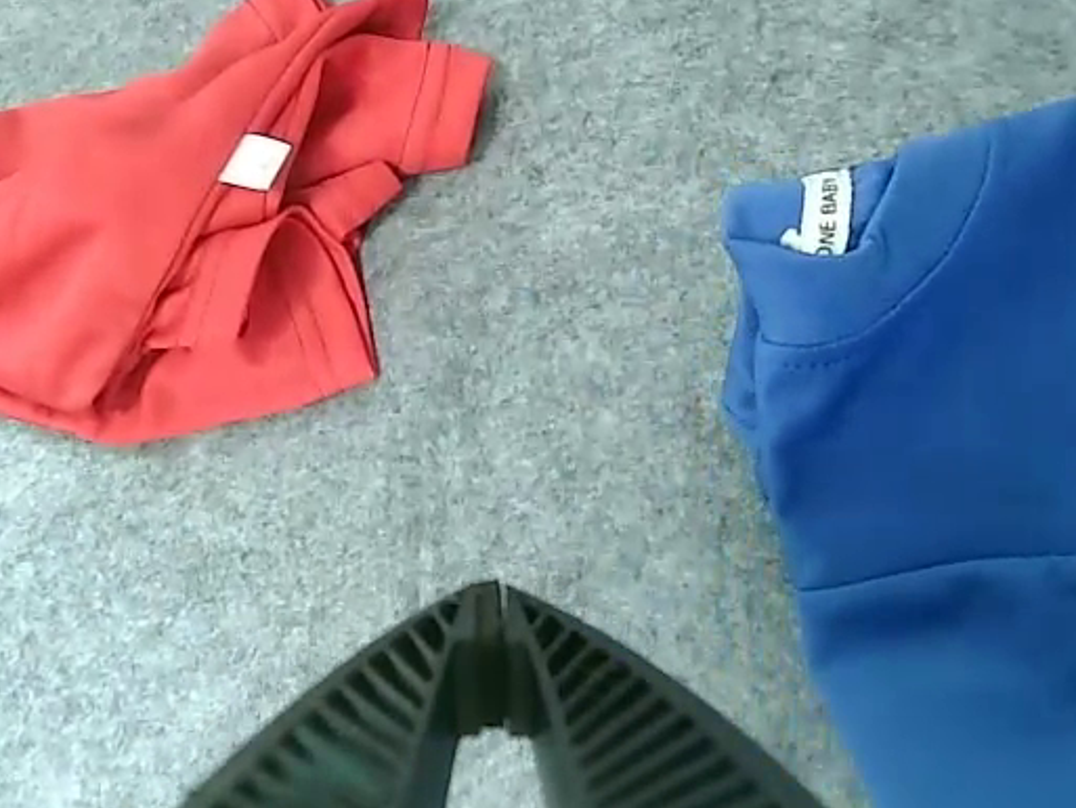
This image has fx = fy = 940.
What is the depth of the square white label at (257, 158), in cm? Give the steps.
Physical size ≈ 1.5 cm
Edge pixels: (243, 188), (269, 137)
Apparent size = sqrt((269 - 243)^2 + (188 - 137)^2) = 57 px
Distance = focal length * physical size / apparent size = 940 * 1.5 / 57 = 24.7 cm
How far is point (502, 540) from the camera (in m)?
0.245
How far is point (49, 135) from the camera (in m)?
0.289
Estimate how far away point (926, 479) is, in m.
0.212
